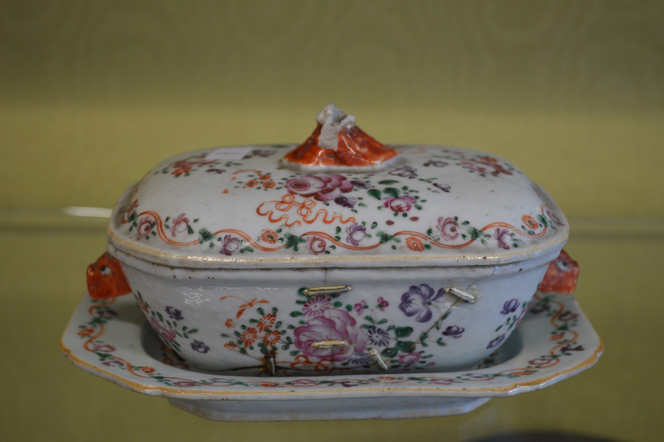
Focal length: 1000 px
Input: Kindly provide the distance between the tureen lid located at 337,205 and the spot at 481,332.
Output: 7.7 centimeters
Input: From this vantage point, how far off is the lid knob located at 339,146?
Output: 41.5 centimeters
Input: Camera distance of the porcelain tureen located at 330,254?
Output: 37.0 centimeters
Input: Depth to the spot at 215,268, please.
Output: 37.2 centimeters
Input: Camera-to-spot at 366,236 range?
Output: 37.5 centimeters
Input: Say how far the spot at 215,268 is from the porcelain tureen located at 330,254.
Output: 4.3 centimeters
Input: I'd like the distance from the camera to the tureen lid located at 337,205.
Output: 38.3 centimeters
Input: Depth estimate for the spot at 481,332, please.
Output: 39.5 centimeters
